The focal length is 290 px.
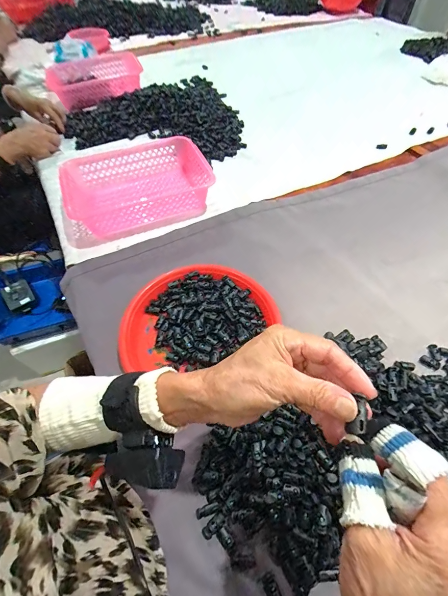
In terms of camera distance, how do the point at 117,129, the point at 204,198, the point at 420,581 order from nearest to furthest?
the point at 420,581 → the point at 204,198 → the point at 117,129

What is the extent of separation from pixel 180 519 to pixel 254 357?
275mm

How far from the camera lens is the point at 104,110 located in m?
0.895

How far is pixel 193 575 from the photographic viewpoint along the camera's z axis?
1.092 ft

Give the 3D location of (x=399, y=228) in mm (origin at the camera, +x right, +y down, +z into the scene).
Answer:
(384, -152, 644)

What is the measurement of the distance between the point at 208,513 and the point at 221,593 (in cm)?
7.3

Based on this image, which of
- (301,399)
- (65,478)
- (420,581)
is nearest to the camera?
(420,581)

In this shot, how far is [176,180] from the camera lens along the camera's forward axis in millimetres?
782

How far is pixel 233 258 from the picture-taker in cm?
58.8

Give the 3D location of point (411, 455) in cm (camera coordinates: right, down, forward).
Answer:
(10.6, 8.9, 16.7)

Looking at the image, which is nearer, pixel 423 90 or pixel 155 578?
pixel 155 578

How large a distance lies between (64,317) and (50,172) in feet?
1.297

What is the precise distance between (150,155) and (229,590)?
810 mm

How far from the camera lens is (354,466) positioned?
17.9 centimetres

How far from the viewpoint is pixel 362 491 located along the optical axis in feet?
0.553

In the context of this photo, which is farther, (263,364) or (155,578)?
(155,578)

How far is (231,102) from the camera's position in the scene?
983mm

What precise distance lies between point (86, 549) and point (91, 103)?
1239mm

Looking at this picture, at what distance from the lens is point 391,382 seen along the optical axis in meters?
0.416

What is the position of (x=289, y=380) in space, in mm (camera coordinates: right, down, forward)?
(46, 57, 206)

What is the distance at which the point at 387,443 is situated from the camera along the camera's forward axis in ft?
0.586

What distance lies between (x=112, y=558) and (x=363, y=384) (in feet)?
1.036

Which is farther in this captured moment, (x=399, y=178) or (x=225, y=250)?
(x=399, y=178)
